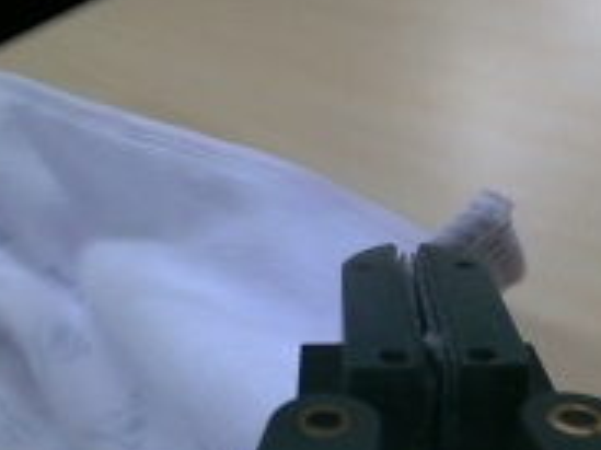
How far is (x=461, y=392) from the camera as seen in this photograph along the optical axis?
0.249ft

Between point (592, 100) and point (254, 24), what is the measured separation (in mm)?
279

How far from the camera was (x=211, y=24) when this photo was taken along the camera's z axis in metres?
0.581

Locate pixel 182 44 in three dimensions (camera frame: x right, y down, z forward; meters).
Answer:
(-0.090, -0.139, 0.564)

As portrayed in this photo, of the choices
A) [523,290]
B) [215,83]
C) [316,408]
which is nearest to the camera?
[316,408]

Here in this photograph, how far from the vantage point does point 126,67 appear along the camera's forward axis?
1.826 feet

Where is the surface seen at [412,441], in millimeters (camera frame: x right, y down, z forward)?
(13, 24, 78)

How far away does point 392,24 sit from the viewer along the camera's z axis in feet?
1.670

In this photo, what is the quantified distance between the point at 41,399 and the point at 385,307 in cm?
23.9

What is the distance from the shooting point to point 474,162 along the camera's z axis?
0.362 meters

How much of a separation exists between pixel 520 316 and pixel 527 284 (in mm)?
19

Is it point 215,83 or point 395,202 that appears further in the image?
point 215,83

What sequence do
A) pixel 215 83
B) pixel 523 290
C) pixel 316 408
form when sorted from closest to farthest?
pixel 316 408
pixel 523 290
pixel 215 83

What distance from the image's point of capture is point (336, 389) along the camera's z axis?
84 millimetres

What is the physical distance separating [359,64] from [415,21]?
0.209ft

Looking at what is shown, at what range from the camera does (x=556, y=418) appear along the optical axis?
0.222 ft

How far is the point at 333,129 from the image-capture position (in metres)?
0.417

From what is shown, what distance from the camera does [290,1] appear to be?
1.907ft

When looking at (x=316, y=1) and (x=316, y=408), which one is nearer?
(x=316, y=408)

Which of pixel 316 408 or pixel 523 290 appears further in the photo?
pixel 523 290

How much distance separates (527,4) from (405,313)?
45.2 cm

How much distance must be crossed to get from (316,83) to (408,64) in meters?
0.060

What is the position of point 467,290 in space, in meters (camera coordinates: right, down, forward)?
(0.022, 0.009, 0.093)
